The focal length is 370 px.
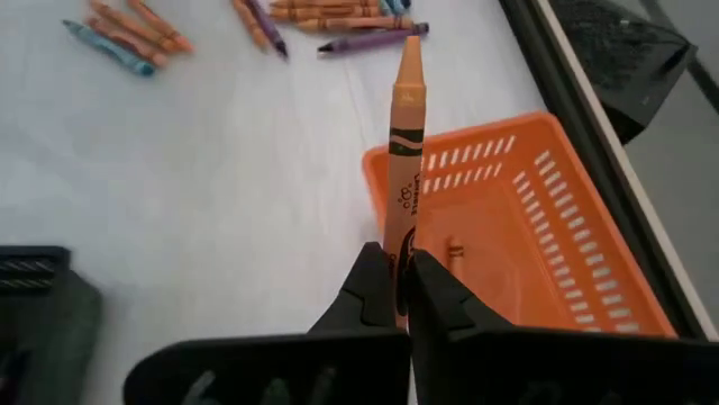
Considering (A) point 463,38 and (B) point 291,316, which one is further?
(A) point 463,38

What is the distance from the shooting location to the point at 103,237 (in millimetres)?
228

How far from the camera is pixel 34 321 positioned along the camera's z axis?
8.05 inches

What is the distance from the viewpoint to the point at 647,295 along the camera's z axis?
16.8 centimetres

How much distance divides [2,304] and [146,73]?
0.174 metres

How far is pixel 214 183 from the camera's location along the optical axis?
244mm

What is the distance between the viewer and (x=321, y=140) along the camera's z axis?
0.855 feet

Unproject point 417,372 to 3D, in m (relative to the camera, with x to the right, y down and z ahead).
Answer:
(0.013, 0.038, 0.081)

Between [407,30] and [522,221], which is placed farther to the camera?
[407,30]

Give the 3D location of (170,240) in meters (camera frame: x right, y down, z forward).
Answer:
(-0.121, 0.022, 0.229)

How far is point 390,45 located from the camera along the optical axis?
0.296 meters

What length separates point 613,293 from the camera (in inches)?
7.21

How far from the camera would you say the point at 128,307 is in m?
0.212

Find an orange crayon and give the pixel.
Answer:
(403,147)

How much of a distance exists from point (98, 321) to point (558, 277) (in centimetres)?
26.9

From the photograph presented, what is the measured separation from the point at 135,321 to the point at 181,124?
0.445 feet

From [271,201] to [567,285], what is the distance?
19.0 centimetres

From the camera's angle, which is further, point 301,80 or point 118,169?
point 301,80
